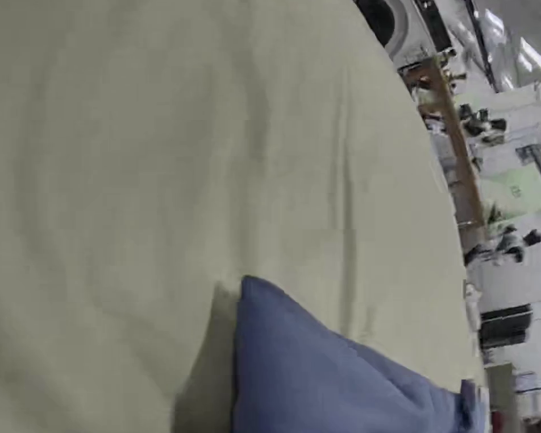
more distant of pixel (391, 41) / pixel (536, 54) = pixel (536, 54)
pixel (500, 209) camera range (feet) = 14.6
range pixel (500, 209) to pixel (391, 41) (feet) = 14.7
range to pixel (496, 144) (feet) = 19.8
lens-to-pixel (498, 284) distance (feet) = 13.8
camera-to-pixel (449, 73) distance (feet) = 20.6
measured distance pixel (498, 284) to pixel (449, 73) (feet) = 16.0
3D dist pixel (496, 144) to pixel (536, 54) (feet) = 9.2
